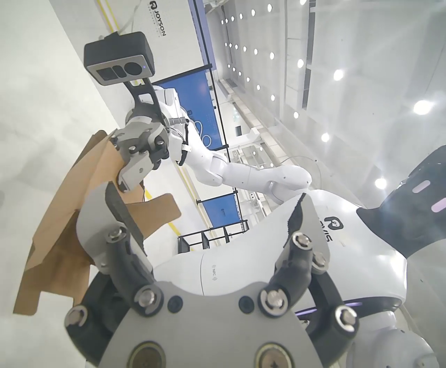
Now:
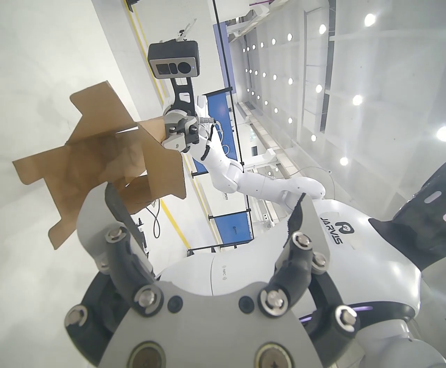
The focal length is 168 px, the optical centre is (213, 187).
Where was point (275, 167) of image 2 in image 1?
[259, 146]
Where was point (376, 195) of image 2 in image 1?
[355, 170]
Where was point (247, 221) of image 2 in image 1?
[234, 202]
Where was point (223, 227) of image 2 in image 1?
[212, 210]
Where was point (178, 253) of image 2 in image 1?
[169, 241]
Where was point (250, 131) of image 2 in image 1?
[232, 110]
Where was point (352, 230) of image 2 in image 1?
[341, 226]
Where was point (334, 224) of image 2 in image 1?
[323, 220]
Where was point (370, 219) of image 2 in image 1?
[357, 210]
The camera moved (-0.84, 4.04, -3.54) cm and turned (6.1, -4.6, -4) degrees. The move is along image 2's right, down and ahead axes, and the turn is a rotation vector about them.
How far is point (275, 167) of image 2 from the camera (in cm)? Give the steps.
Match in image 1: (259, 146)
Lens distortion: small
With the camera's turn undone = (259, 146) rotated by (-6.1, 4.6, 4) degrees = (275, 167)
Disparity in x = 275 - 275 = 0 px, too small to triangulate
Estimated depth: about 624.1 cm
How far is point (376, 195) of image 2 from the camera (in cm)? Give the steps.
Match in image 1: (355, 170)
Lens distortion: too large to triangulate
Estimated depth: about 364.7 cm
